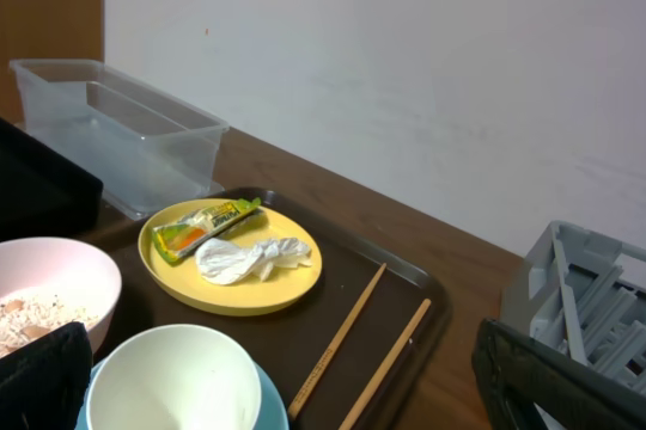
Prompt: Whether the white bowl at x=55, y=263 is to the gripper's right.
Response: No

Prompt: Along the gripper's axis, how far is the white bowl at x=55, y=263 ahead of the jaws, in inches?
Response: Approx. 7.3 inches

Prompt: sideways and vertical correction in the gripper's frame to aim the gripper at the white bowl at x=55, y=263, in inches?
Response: 6.8 inches left, 3.6 inches down

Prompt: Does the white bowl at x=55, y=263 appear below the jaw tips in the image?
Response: No

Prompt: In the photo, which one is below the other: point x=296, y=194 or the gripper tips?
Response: The gripper tips

